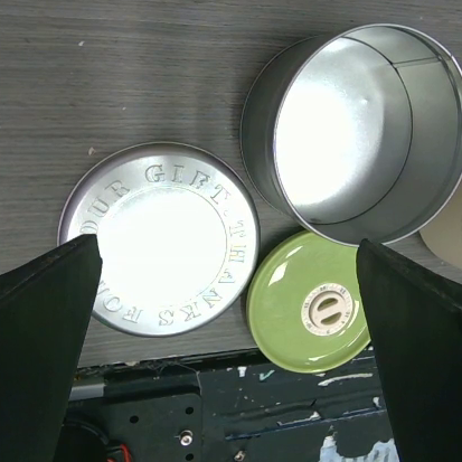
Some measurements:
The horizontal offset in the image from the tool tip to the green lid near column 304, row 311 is 5.5 cm to the right.
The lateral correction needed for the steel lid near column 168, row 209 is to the left.
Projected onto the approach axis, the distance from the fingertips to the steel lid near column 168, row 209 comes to 9.0 cm.
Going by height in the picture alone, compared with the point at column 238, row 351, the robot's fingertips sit higher.
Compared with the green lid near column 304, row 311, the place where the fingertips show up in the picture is higher.
